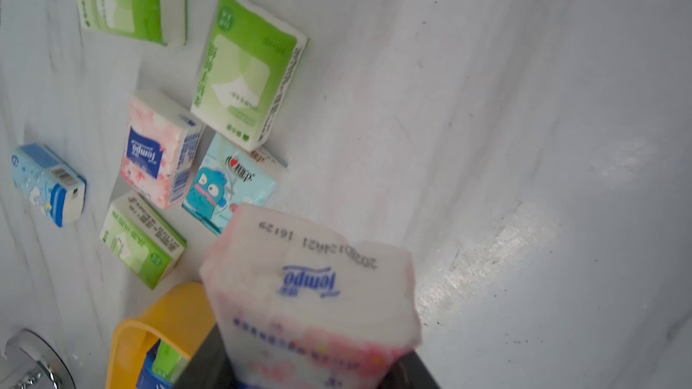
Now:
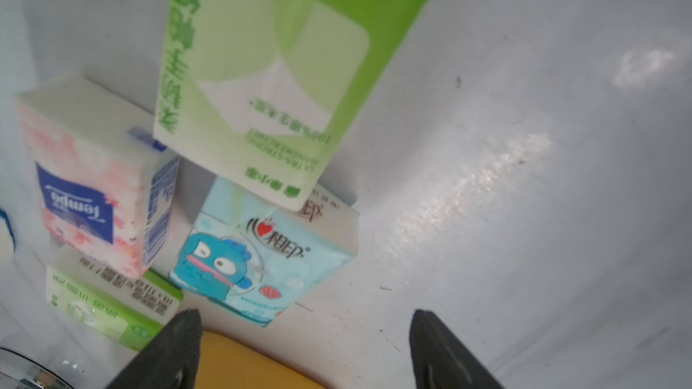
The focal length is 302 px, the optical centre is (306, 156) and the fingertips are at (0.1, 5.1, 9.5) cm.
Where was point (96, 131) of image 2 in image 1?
[164, 111]
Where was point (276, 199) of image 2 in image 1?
[239, 142]
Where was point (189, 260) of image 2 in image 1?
[195, 187]
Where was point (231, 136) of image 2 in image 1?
[222, 108]
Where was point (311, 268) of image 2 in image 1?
[256, 189]
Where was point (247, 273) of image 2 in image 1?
[224, 194]
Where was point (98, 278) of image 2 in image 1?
[137, 219]
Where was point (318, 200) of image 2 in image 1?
[264, 156]
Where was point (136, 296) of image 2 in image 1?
[157, 235]
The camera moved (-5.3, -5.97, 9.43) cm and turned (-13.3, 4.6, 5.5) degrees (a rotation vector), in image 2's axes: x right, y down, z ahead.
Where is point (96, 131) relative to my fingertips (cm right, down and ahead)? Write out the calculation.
Same point in image 1: (164, 111)
Lens distortion: small
Without the rotation = (164, 111) rotated by (13.3, -4.6, -5.5) degrees = (115, 49)
Disparity in y = 49 − 131 = -82 px
Pixels from centre = 49 − 156 = -107 px
Depth = (focal length × move down − pixels from centre × move ahead) ÷ disparity = (302 × (-5.97) − (-107) × 9.43) ÷ (-82) = (-1802.94 − (-1009.01)) ÷ (-82) = -793.93 ÷ (-82) = 9.7 cm
Right of the camera = (x − centre x) × depth ÷ focal length = (96 − 306) × 9.7 ÷ 302 = -6.7 cm
Down from the camera = (y − centre y) × depth ÷ focal length = (131 − 156) × 9.7 ÷ 302 = -0.8 cm
Offset = (right, down, depth) − fingertips = (-6.7, -0.8, 9.7) − (0.1, 5.1, 9.5) = (-6.8, -5.9, 0.2) cm
Is that point where the fingertips would close? no
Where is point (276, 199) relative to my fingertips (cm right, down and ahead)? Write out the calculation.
Same point in image 1: (239, 142)
Lens distortion: small
Without the rotation = (239, 142) rotated by (13.3, -4.6, -5.5) degrees = (205, 77)
Disparity in y = 77 − 199 = -122 px
Pixels from centre = 77 − 156 = -79 px
Depth = (focal length × move down − pixels from centre × move ahead) ÷ disparity = (302 × (-5.97) − (-79) × 9.43) ÷ (-122) = (-1802.94 − (-744.97)) ÷ (-122) = -1057.97 ÷ (-122) = 8.7 cm
Right of the camera = (x − centre x) × depth ÷ focal length = (276 − 306) × 8.7 ÷ 302 = -0.9 cm
Down from the camera = (y − centre y) × depth ÷ focal length = (199 − 156) × 8.7 ÷ 302 = 1.2 cm
Offset = (right, down, depth) − fingertips = (-0.9, 1.2, 8.7) − (0.1, 5.1, 9.5) = (-1.0, -3.9, -0.8) cm
Is that point where the fingertips would close? no
